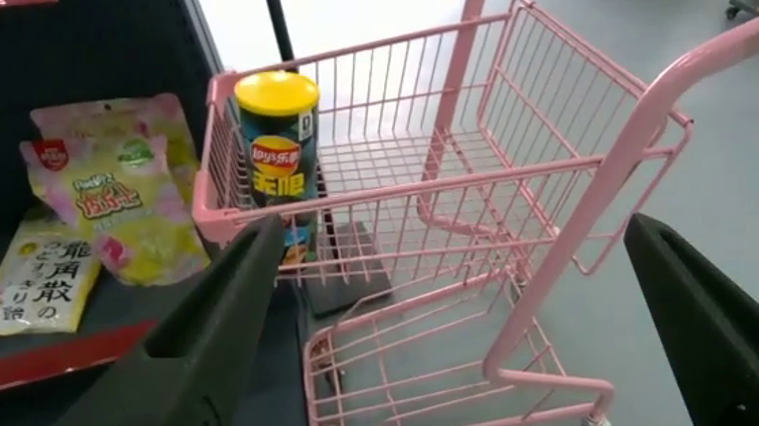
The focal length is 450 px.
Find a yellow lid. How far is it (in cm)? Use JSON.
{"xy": [276, 94], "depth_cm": 36.9}
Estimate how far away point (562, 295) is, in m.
1.25
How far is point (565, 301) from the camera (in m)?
1.23
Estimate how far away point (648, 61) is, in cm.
238.9
